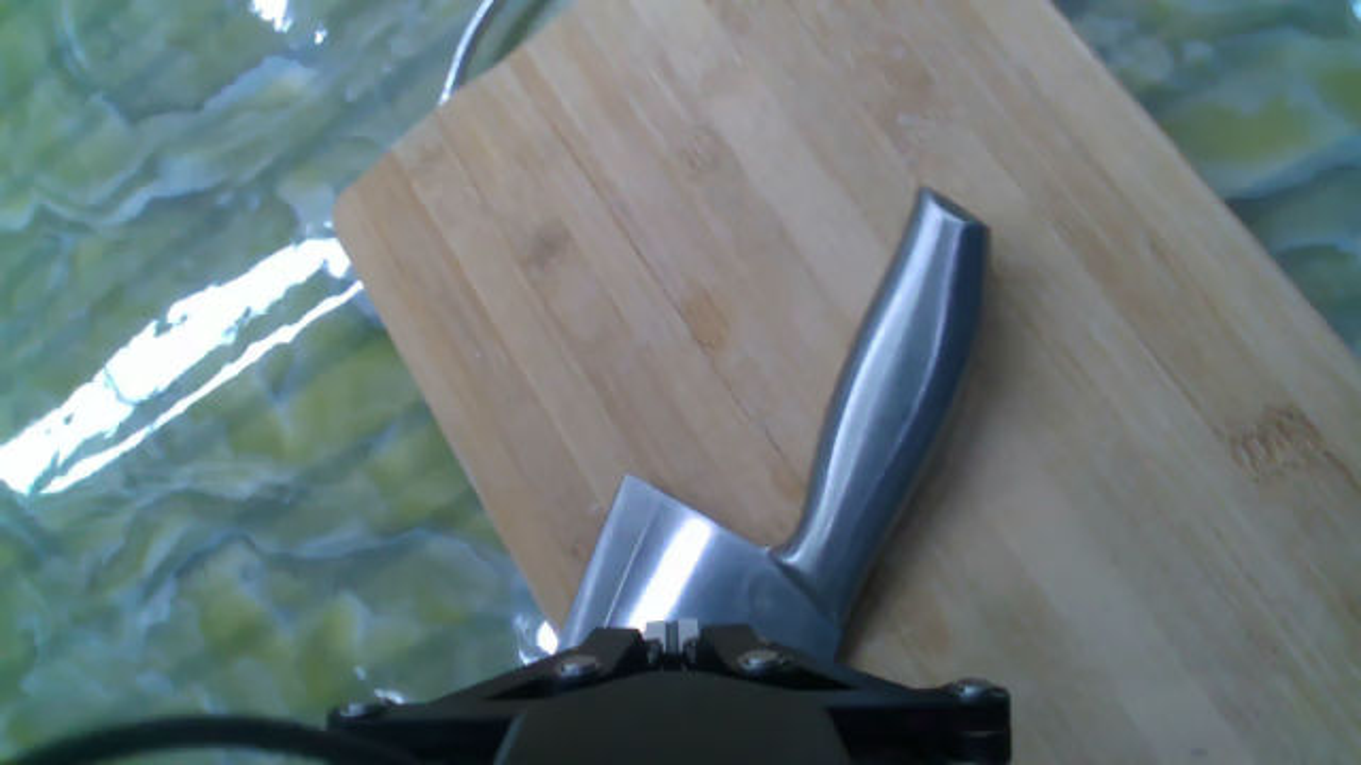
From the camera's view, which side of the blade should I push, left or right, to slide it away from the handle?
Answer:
right
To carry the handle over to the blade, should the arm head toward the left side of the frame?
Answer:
yes
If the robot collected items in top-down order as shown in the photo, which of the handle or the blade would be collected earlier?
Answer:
the handle
